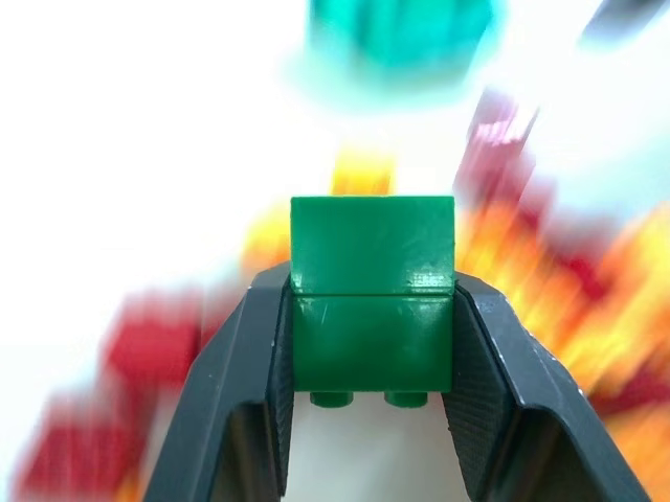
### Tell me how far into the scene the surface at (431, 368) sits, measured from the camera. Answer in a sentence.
The scene depth at the surface at (431, 368) is 78 millimeters.

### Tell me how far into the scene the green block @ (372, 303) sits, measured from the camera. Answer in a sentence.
The scene depth at the green block @ (372, 303) is 81 millimeters.

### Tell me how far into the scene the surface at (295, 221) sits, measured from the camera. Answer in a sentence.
The scene depth at the surface at (295, 221) is 84 millimeters.

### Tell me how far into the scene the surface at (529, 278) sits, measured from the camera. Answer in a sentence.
The scene depth at the surface at (529, 278) is 156 millimeters.

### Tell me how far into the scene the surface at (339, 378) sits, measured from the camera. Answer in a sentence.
The scene depth at the surface at (339, 378) is 80 millimeters.

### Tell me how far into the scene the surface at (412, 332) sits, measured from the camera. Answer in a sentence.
The scene depth at the surface at (412, 332) is 79 millimeters.

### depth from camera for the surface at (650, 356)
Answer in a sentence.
Relative to the camera, the surface at (650, 356) sits at a depth of 132 millimeters.

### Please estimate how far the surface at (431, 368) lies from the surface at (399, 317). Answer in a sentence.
Between the surface at (431, 368) and the surface at (399, 317), the distance is 11 millimeters.

